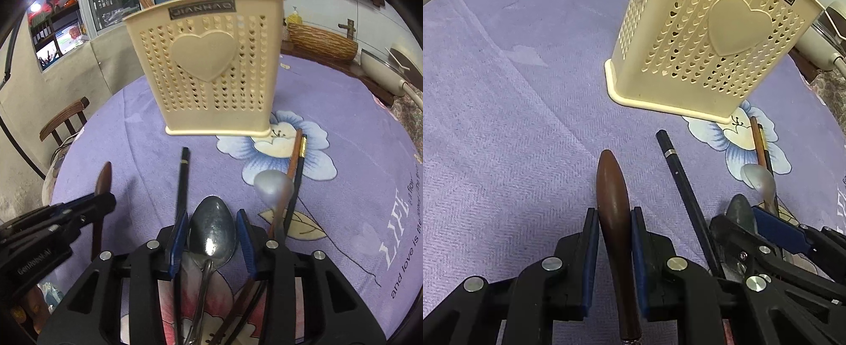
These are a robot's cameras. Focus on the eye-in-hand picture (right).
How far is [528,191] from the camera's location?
0.142 metres

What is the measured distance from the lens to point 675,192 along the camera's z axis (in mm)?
182

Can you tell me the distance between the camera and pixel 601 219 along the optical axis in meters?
0.120

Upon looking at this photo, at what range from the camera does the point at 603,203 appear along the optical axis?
120 mm

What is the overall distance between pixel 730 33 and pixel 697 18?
30mm

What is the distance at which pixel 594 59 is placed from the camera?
9.02 inches

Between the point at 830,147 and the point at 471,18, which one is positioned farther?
the point at 830,147

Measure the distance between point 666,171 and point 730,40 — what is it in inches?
4.32

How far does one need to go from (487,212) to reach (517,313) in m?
0.088

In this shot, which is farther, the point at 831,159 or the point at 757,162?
the point at 831,159

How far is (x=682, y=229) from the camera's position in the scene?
168 mm

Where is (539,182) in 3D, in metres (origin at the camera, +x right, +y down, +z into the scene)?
(-0.056, 0.006, 0.147)

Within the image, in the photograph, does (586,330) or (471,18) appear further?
(471,18)

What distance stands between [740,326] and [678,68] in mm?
180

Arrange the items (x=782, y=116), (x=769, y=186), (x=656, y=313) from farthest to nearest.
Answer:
1. (x=782, y=116)
2. (x=769, y=186)
3. (x=656, y=313)

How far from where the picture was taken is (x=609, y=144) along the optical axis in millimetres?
182

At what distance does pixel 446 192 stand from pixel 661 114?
17.7 cm

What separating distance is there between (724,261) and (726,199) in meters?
0.056

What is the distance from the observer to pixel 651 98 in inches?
8.36

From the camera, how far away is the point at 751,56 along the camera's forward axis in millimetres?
181

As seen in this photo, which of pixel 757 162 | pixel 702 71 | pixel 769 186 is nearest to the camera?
pixel 702 71

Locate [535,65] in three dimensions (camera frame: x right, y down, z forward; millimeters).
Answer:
(-85, -91, 197)

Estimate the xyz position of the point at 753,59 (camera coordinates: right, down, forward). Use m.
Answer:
(0.102, -0.091, 0.185)
